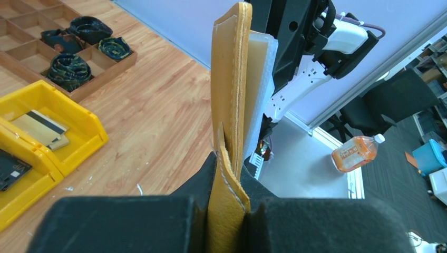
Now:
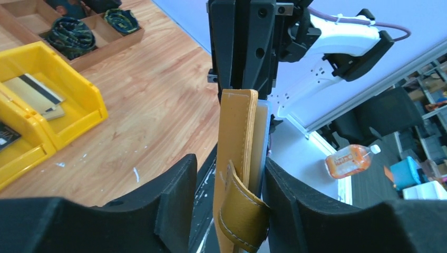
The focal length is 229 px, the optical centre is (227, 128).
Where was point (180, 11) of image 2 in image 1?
[171, 29]
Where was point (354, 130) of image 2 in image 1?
[366, 120]
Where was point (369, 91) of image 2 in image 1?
[366, 81]
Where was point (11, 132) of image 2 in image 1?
[23, 164]
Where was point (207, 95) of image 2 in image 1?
[204, 105]
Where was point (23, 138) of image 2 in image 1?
[34, 168]
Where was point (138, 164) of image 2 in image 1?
[141, 180]
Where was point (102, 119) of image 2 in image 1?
[103, 142]
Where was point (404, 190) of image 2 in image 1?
[430, 175]
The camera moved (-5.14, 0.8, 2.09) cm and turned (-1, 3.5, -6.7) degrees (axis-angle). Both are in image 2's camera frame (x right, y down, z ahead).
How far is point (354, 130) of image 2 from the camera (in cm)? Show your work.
In image 1: (366, 120)
Lens distortion: small
Corrected for the turn = (366, 120) rotated by (1, -3.5, 6.7) degrees = (348, 131)
Shift in x = 348 − 354 = -6 px, too small to triangulate
Depth by eye ≈ 241.5 cm
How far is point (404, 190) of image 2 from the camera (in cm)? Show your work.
In image 1: (430, 175)
Lens distortion: small
Corrected for the turn = (430, 175) rotated by (1, -3.5, 6.7) degrees = (399, 190)
Shift in x = 399 − 404 = -5 px, too small to triangulate
Depth by eye ≈ 352.9 cm
